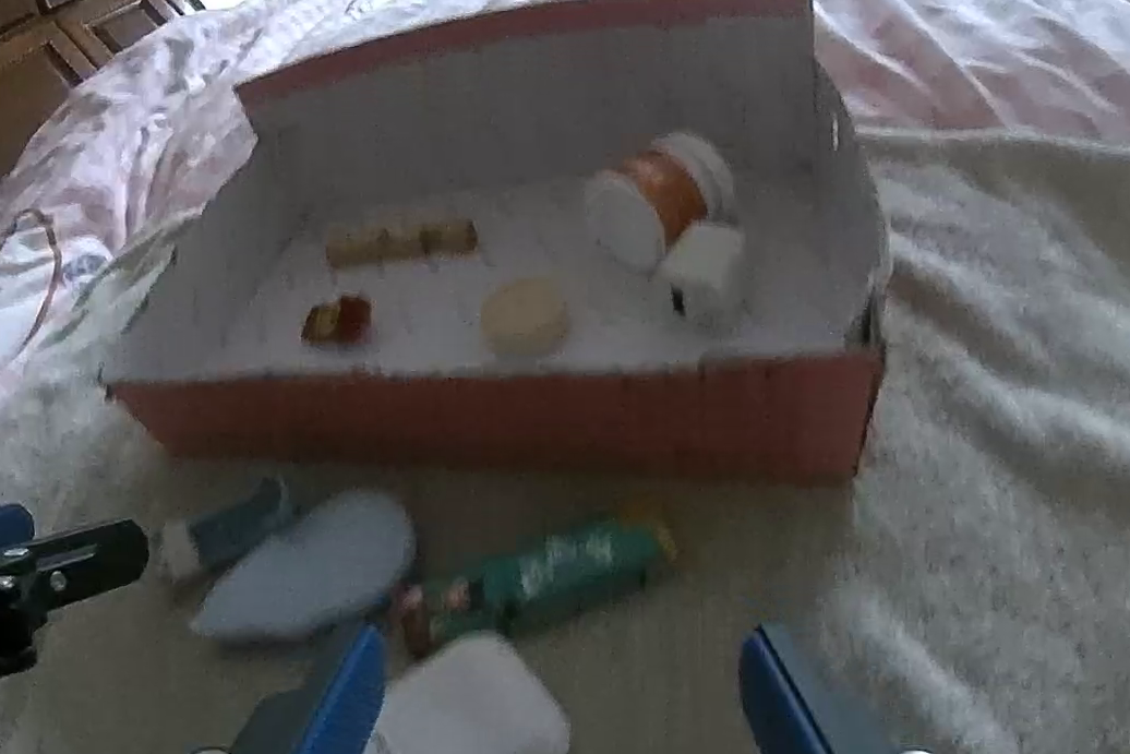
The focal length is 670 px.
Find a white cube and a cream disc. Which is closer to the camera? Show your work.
White cube: at (707, 272), depth ≈ 20.3 cm
Cream disc: at (524, 312), depth ≈ 23.0 cm
Compare the depths: 20.3 < 23.0
Answer: white cube
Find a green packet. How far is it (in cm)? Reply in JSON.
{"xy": [543, 577], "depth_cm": 17.6}
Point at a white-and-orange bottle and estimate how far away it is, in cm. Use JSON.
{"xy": [663, 195], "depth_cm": 21.3}
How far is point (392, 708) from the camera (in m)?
0.156
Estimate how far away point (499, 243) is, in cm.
27.7
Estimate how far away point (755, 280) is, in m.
0.229
